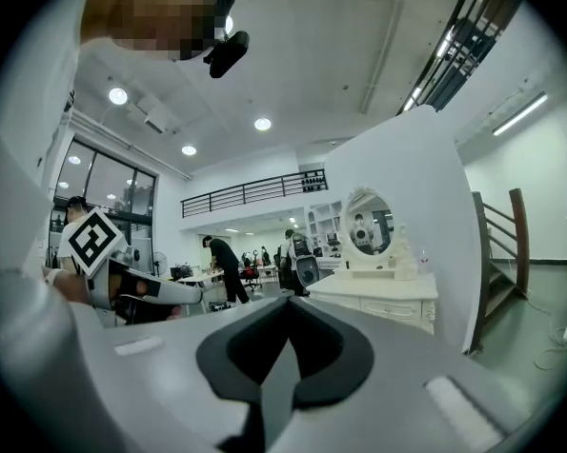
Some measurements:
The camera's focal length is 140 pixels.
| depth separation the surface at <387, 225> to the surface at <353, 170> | 1.10 metres |
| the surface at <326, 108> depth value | 4.05 metres |
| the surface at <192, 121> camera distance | 3.76 metres |
